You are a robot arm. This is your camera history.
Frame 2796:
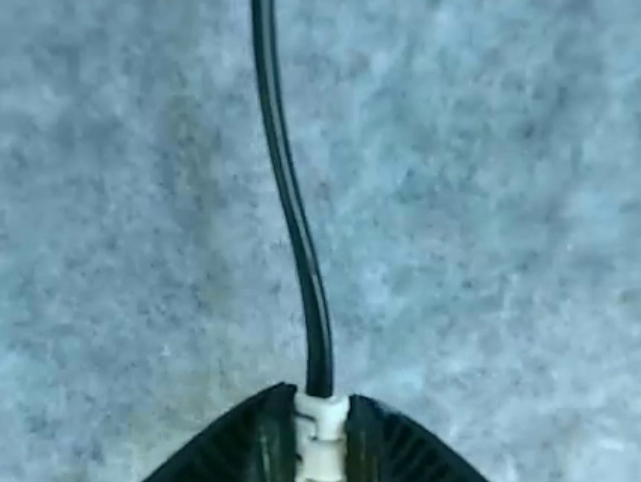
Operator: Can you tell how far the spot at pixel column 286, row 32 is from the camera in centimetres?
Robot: 10.7 centimeters.
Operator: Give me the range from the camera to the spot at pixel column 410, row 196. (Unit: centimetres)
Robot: 11.5 centimeters.
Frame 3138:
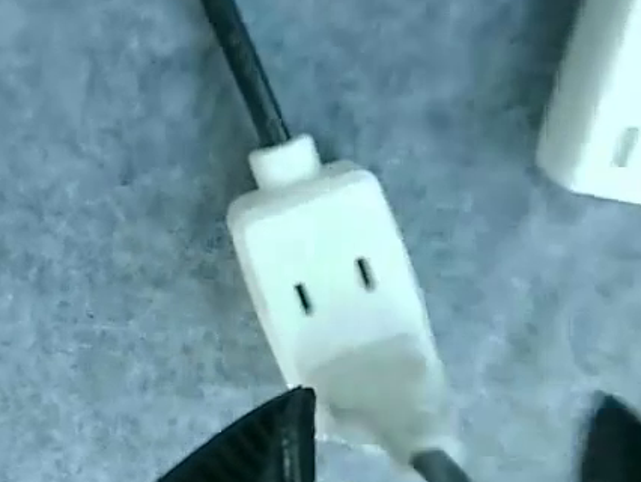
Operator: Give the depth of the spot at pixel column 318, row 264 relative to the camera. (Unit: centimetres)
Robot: 12.8 centimeters.
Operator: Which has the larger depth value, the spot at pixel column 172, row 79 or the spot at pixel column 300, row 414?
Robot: The spot at pixel column 172, row 79.
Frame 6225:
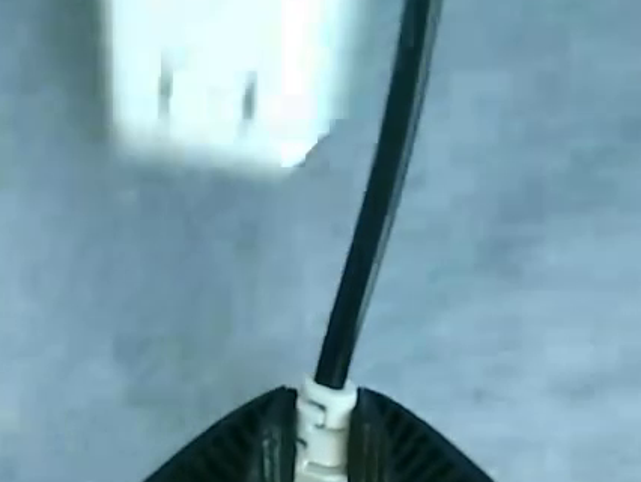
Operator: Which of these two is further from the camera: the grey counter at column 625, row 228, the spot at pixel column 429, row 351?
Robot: The spot at pixel column 429, row 351.
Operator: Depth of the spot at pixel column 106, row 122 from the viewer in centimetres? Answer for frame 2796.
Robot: 11.6 centimeters.
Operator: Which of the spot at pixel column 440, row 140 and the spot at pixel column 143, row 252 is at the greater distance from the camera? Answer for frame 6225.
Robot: The spot at pixel column 143, row 252.
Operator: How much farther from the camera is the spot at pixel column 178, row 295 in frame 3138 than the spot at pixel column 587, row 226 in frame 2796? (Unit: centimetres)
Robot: 3.5 centimeters.
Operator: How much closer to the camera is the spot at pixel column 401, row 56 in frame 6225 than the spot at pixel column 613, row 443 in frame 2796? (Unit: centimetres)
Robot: 2.6 centimeters.
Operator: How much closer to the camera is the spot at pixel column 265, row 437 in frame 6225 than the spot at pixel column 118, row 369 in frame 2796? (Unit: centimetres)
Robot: 2.7 centimeters.
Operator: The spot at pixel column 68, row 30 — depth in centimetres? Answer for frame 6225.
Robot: 11.1 centimeters.
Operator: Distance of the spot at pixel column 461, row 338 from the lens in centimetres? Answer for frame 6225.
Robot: 12.5 centimeters.
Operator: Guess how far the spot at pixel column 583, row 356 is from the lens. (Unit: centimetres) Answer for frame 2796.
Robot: 12.2 centimeters.
